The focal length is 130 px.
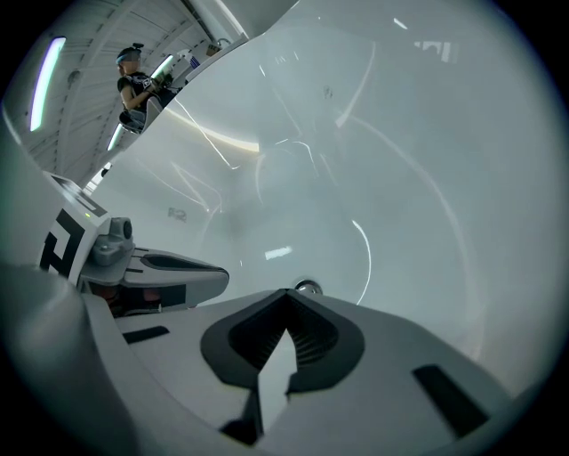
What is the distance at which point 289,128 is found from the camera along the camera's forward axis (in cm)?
48.3

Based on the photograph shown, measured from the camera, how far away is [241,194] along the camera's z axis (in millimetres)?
524

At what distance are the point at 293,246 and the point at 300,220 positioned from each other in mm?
70

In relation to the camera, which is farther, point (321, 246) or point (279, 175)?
point (279, 175)

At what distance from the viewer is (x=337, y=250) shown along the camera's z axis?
0.888 ft

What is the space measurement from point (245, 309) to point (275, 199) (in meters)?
0.39

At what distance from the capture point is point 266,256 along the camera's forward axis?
357 mm

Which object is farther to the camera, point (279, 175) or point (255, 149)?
point (255, 149)

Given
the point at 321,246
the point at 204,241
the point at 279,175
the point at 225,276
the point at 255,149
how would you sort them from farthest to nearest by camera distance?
the point at 255,149 > the point at 279,175 > the point at 204,241 > the point at 321,246 > the point at 225,276

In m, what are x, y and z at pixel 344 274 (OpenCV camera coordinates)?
(0.115, 0.096, 0.246)

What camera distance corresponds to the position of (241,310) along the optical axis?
6.7cm

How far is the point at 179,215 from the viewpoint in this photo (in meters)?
0.35

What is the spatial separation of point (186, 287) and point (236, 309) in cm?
5.8

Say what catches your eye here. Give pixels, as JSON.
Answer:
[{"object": "person", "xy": [139, 83]}]

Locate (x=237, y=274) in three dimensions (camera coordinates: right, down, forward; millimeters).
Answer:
(-138, 139, 360)

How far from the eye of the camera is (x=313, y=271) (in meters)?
0.28

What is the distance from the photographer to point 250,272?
0.35 m
